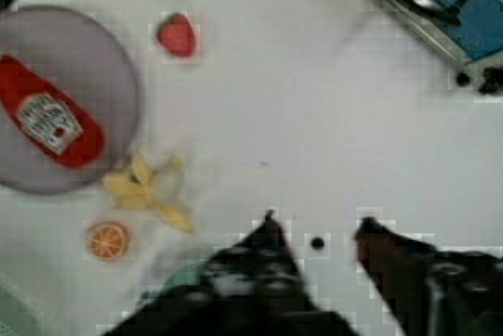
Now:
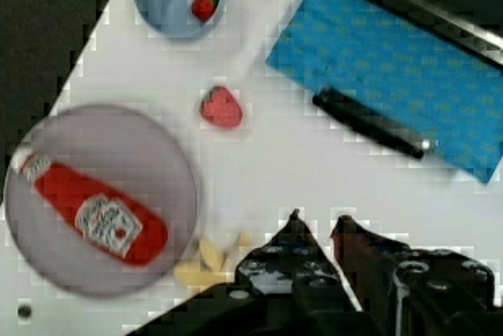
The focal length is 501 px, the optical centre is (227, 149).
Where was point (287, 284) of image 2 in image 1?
on the gripper
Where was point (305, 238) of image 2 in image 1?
on the gripper
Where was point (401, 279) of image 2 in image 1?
on the gripper
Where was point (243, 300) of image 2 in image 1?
on the gripper
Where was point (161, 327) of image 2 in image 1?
on the gripper
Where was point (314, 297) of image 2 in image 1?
on the gripper
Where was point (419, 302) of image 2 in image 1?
on the gripper
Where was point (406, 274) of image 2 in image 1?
on the gripper
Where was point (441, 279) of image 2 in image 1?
on the gripper
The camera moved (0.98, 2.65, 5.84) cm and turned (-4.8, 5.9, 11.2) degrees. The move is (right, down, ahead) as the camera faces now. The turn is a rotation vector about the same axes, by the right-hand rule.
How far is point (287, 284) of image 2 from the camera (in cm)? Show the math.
Match in image 1: it moves with the camera, so can't triangulate
Depth: about 11.4 cm
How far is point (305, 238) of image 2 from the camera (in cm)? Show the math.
Match in image 1: it moves with the camera, so can't triangulate
Depth: about 14.9 cm
